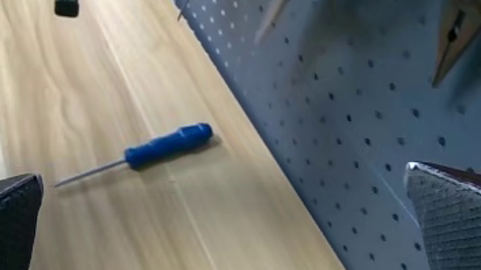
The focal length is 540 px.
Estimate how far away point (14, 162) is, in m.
0.480
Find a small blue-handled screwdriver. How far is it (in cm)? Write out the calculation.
Location: (191, 137)
Edges: (58, 182), (212, 130)
Apparent size = √((212 - 58)² + (182 - 130)²) = 163 px
Actual size ≈ 14.9 cm
Distance from the camera = focal length · actual size / apparent size = 540 · 14.9 / 163 = 49.4 cm
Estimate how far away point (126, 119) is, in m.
0.527
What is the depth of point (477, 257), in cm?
8.1
